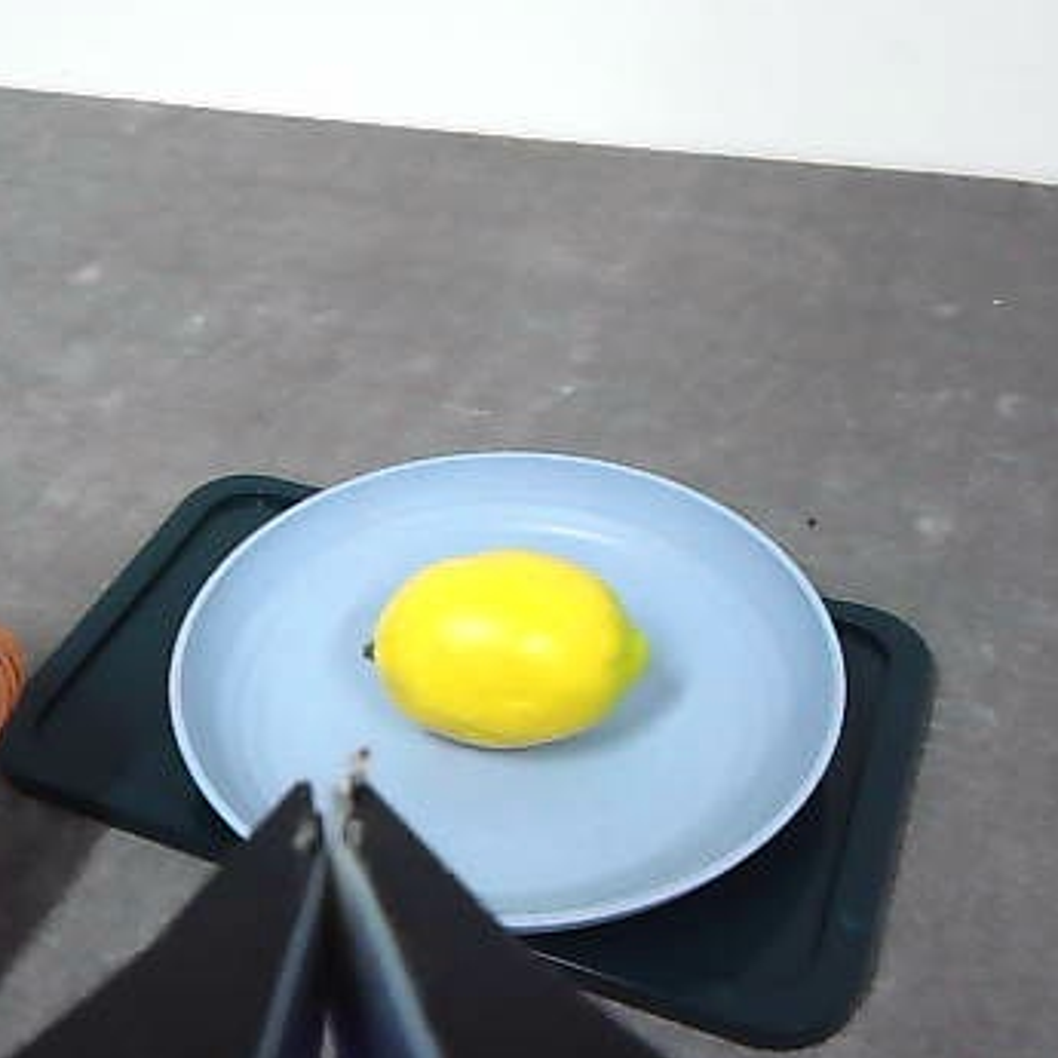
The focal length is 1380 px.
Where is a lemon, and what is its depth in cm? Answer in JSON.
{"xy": [507, 651], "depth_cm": 38.5}
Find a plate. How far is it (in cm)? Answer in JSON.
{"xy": [725, 737], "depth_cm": 41.1}
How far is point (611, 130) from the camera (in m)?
0.758
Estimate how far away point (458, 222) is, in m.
0.714
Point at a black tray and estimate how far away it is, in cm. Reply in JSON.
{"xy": [798, 936], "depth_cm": 36.5}
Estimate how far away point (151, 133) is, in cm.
84.2
